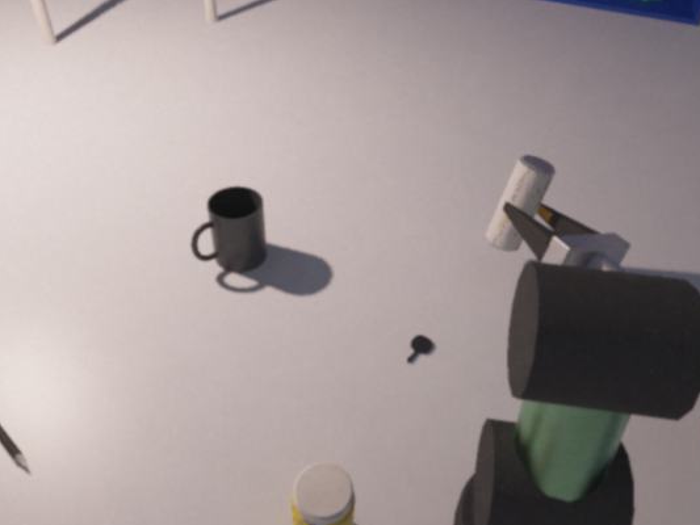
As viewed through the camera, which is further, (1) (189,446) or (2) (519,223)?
(2) (519,223)

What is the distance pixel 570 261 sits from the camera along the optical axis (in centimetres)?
75.7

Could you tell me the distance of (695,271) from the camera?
95.5 centimetres

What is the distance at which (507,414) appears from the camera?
760mm

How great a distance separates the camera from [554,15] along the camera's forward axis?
65.91 inches

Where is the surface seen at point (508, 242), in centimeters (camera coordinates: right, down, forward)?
(22.7, -2.9, 89.1)

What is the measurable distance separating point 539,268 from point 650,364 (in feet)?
0.328

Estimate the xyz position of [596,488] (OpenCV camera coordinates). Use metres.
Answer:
(0.207, 0.190, 0.527)

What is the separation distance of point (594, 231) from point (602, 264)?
0.088 metres

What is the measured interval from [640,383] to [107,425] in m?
0.576

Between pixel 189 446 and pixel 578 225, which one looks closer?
pixel 189 446

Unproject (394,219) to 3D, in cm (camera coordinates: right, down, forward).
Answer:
(7.3, -7.0, 102.0)

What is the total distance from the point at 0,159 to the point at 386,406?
82.4 centimetres

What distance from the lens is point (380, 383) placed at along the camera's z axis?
2.577 ft

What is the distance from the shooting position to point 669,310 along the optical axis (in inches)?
17.20

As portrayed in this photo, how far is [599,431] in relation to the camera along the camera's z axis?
0.481 metres

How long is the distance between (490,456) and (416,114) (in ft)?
2.793

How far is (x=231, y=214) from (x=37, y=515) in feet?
1.512

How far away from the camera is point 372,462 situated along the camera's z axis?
708 mm

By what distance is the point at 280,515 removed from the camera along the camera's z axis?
2.170ft
